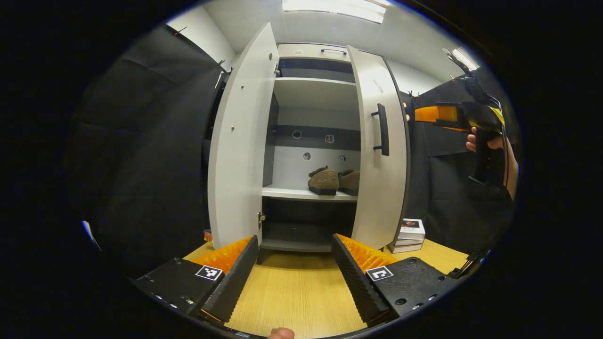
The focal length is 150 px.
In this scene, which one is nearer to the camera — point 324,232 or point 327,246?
point 327,246

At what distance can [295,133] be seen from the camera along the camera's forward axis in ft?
2.354

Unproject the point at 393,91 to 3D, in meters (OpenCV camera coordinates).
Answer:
(0.338, -0.332, 0.394)

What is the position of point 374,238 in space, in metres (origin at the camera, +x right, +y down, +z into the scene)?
(0.198, 0.199, 0.328)

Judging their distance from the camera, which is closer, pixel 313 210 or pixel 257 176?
pixel 257 176

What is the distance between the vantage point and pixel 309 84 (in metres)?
0.490

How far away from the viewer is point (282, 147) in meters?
0.726

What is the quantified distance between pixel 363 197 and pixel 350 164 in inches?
18.50

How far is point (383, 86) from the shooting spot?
35.7 centimetres

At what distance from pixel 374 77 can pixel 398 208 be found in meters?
0.468

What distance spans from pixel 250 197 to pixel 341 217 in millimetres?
517

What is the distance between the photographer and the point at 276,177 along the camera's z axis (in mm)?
745

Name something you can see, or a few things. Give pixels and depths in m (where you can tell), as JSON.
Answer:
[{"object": "shoe cabinet", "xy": [313, 92], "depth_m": 0.548}, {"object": "black cloth wall", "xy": [141, 155]}, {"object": "wooden floor", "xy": [297, 291]}]

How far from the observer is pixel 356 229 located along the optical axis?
28.9 centimetres

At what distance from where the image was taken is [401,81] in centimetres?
99.3

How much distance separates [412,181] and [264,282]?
1.135 metres

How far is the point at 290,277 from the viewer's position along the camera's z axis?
1.320 feet

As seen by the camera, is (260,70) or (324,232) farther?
(324,232)
